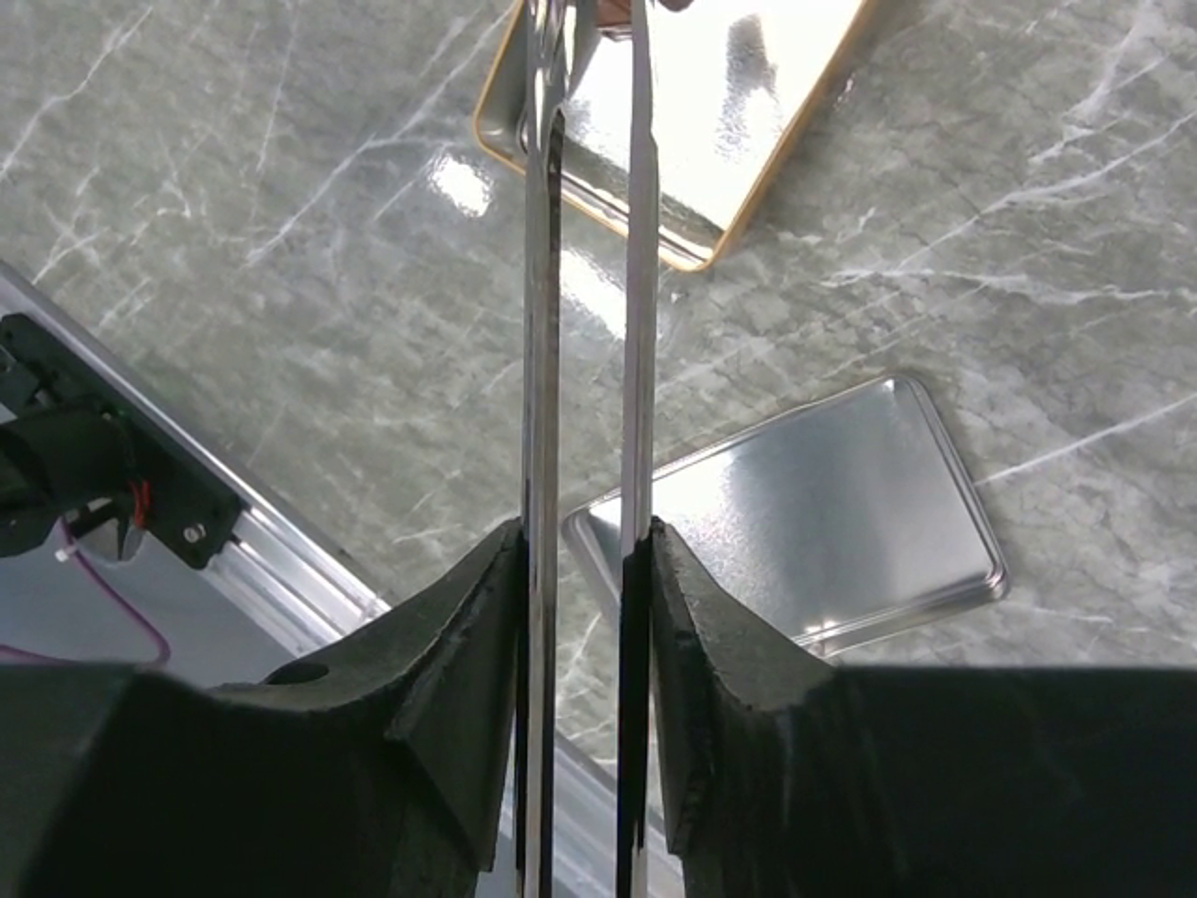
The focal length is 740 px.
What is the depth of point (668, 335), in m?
0.350
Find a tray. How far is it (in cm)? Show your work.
Pixel: (836, 515)
Endpoints: (781, 417), (870, 640)
Size in pixels = √((870 − 781)² + (640 − 417)²) = 240 px
True size ≈ 12.3 cm
Depth = focal length × true size ÷ size in pixels = 740 × 12.3 ÷ 240 = 37.9 cm
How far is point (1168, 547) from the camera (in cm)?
31.3
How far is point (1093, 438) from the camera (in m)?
0.309
